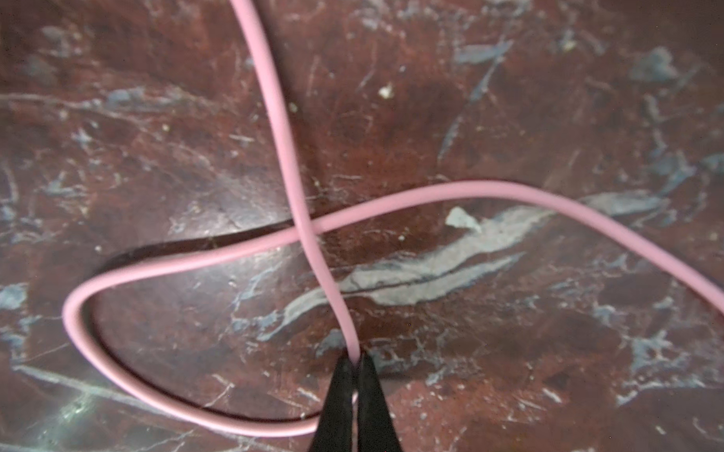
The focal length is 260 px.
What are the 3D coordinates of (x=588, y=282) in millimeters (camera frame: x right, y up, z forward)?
(71, -16, 86)

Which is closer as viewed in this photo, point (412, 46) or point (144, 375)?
point (412, 46)

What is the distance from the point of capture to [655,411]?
10.8cm

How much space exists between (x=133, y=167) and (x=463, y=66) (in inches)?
3.56

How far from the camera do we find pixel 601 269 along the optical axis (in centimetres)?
8.5

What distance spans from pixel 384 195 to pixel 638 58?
6.6cm

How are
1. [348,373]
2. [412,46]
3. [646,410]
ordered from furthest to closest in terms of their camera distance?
[646,410] → [348,373] → [412,46]

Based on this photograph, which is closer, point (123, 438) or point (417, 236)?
point (417, 236)

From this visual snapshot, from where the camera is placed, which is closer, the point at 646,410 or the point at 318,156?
the point at 318,156

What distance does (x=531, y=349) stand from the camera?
97 mm

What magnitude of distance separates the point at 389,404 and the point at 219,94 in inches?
4.54

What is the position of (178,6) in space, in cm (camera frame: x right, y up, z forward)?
(-4.2, 4.7, 5.8)

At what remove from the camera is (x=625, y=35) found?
0.061m

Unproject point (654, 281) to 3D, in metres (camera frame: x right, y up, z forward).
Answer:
(0.091, -0.016, 0.086)

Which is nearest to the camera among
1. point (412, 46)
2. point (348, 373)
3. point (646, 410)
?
point (412, 46)

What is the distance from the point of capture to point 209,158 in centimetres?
7.0

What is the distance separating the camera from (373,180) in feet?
0.240

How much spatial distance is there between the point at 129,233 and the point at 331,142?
0.067m

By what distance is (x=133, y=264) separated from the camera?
82mm

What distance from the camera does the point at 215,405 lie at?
10.6cm

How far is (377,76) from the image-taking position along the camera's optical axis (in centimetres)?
6.4

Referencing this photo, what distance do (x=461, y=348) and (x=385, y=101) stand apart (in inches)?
3.19

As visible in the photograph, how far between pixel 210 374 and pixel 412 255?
87 mm
